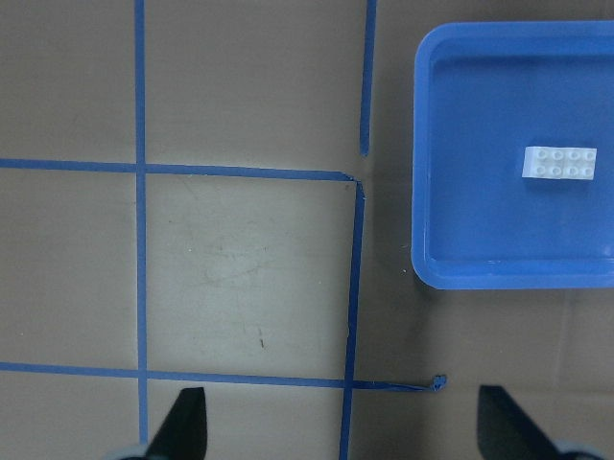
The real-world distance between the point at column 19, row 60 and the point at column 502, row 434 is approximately 21.8 in.
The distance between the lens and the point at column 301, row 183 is 19.0 in.
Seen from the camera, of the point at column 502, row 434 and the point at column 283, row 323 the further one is the point at column 283, row 323.
